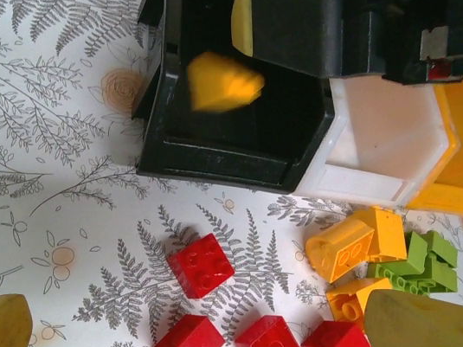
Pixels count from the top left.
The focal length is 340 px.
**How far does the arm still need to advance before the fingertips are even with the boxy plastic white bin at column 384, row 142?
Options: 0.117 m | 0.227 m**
0.227 m

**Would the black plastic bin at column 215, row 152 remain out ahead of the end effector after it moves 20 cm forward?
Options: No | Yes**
No

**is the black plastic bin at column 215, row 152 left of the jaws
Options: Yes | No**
No

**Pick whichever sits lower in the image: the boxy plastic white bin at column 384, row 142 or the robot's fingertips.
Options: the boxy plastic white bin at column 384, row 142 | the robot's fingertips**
the robot's fingertips

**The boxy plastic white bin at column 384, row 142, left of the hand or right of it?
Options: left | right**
right

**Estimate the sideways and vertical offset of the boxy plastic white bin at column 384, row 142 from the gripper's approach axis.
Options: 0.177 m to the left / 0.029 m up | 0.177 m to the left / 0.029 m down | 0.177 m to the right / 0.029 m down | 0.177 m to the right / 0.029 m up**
0.177 m to the right / 0.029 m down

